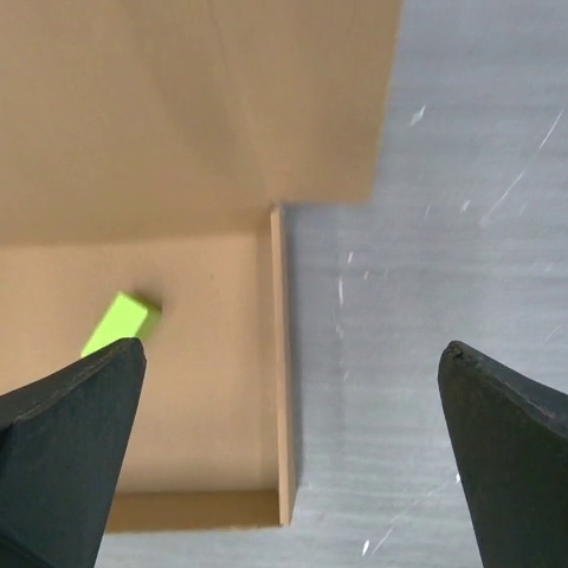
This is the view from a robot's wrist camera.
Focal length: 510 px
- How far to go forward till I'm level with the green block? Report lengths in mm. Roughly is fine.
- Approximately 119 mm.
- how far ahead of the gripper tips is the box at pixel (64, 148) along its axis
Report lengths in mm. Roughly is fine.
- Approximately 114 mm.
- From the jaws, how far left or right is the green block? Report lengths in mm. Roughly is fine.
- 105 mm to the left.
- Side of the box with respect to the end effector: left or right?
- Left.
